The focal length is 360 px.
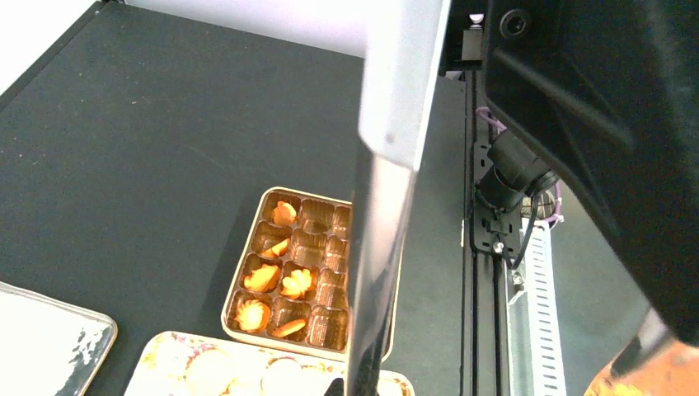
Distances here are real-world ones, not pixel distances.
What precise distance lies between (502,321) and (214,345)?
351 mm

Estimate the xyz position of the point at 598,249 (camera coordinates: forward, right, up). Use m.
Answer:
(0.534, 0.369, -0.073)

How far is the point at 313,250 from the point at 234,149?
204 millimetres

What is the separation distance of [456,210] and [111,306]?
46.2 cm

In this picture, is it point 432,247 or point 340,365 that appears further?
point 432,247

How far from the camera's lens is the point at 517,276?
493mm

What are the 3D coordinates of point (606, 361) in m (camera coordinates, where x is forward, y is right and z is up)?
(0.450, 0.322, -0.204)

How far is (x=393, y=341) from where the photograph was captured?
1.412 ft

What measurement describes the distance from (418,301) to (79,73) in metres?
0.630

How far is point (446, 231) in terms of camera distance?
51.6cm

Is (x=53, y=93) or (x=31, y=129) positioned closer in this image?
(x=31, y=129)

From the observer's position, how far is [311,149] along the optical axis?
55.7 cm

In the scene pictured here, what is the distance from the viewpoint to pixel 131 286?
420 millimetres

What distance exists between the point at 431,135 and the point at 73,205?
0.529 m

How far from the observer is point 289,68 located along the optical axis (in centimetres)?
63.9

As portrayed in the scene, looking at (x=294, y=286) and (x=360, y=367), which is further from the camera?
(x=294, y=286)

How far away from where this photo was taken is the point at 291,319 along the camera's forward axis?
1.344ft

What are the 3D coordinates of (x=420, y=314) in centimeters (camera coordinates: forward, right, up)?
(45.1, 8.6, -14.3)

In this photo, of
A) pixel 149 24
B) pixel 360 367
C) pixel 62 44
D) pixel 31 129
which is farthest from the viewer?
pixel 149 24

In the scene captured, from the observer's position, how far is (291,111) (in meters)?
0.590

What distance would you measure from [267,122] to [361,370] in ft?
1.770

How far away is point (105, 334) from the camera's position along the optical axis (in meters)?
0.388

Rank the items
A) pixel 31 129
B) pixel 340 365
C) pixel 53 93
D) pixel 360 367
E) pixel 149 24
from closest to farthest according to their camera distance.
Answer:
pixel 360 367
pixel 340 365
pixel 31 129
pixel 53 93
pixel 149 24
